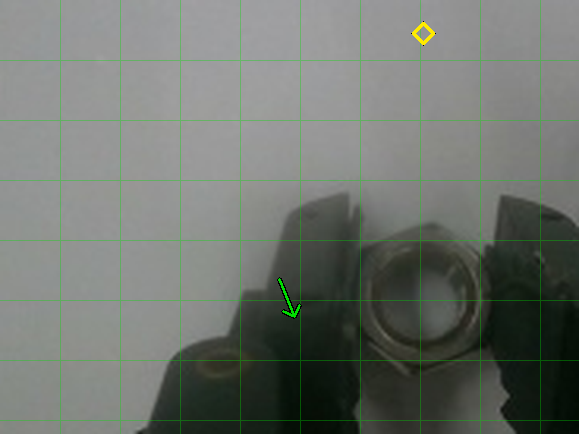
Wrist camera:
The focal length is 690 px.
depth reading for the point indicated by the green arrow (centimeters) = 7.4
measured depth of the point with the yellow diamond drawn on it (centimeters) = 12.3
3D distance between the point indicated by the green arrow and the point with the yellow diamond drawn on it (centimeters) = 7.0
